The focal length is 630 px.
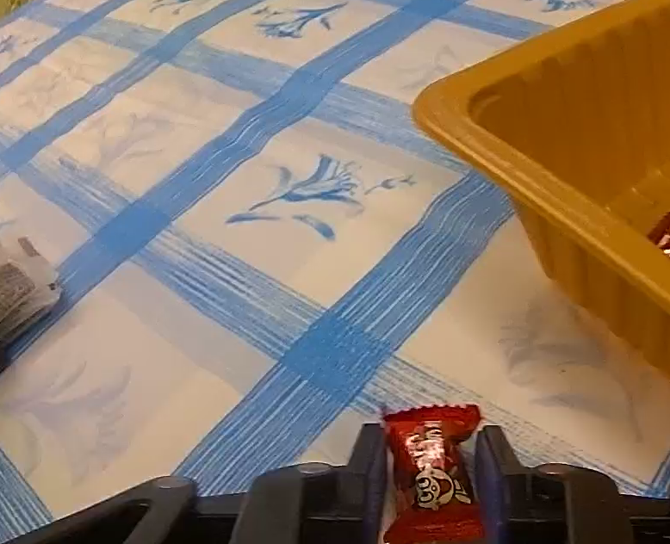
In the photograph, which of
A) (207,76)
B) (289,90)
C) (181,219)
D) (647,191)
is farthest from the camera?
(207,76)

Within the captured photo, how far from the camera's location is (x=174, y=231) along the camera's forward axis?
26.0cm

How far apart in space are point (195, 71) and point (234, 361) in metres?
0.205

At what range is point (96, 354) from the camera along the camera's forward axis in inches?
8.73

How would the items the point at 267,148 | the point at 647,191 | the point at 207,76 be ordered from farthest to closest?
the point at 207,76, the point at 267,148, the point at 647,191

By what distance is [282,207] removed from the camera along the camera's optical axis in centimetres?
25.8

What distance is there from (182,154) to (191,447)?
0.153 meters

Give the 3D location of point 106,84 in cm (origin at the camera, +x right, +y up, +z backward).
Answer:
(-14.0, 11.1, -36.1)

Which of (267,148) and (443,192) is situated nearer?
(443,192)

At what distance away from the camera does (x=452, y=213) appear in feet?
0.784

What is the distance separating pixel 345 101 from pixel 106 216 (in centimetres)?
12.3

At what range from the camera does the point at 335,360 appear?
0.204 meters

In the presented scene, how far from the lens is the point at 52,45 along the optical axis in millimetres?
426

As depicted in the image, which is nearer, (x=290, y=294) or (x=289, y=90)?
(x=290, y=294)

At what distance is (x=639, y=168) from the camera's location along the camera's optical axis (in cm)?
22.5

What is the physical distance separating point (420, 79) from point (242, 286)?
14.3 centimetres

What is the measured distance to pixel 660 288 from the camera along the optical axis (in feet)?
0.396

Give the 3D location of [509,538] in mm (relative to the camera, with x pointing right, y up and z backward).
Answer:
(25, -39, -87)

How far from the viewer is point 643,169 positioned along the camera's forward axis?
0.227 m

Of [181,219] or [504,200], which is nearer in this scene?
[504,200]

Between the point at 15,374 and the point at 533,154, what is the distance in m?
0.201

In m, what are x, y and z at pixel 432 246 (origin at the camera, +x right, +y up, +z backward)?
(0.035, 0.009, -0.229)

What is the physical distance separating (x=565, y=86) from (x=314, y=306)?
111 mm
